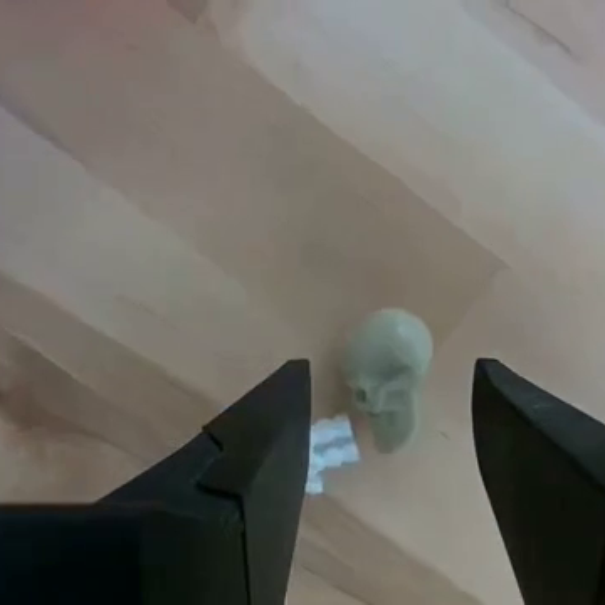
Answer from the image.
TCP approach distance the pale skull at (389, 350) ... 30 millimetres
